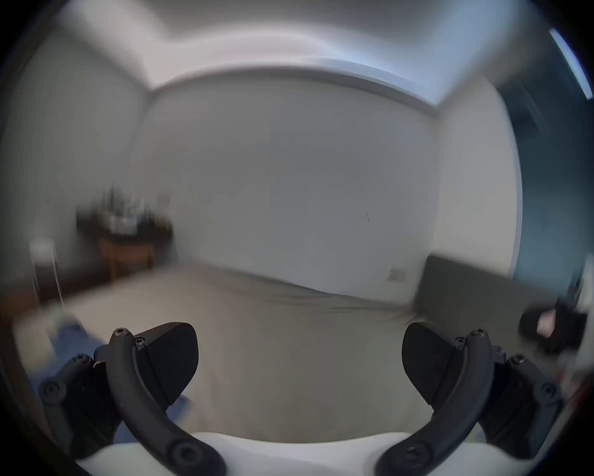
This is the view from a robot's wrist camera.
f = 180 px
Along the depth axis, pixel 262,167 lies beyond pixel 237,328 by 0.69 metres.
